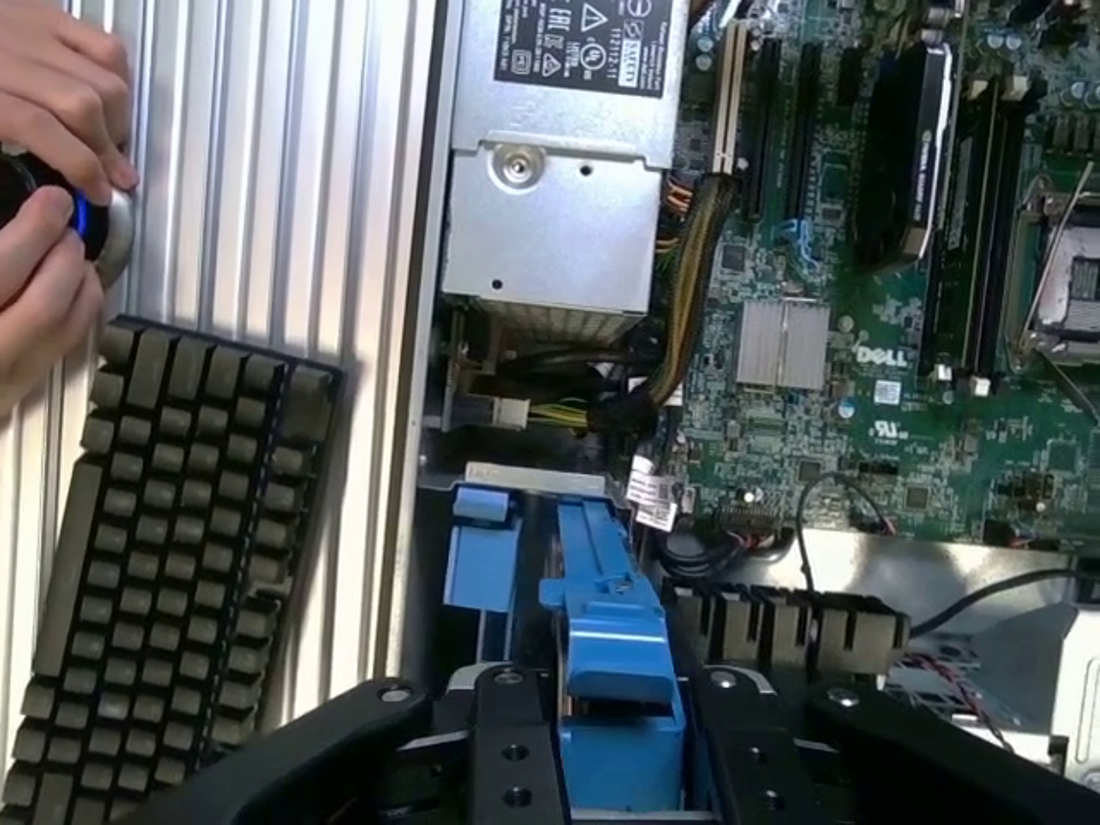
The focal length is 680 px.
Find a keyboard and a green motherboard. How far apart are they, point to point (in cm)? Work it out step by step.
Keyboard: pixel (189, 519), depth ≈ 34.4 cm
Green motherboard: pixel (999, 464), depth ≈ 35.4 cm
Offset across the image ≈ 42.3 cm
Depth offset = 35.4 - 34.4 = 1.0 cm
Straight-line distance = √(offset across the image² + depth offset²) = √(42.3² + 1.0²) = 42.3 cm
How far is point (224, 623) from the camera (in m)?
0.35
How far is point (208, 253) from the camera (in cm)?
37.5
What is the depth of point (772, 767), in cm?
8.4
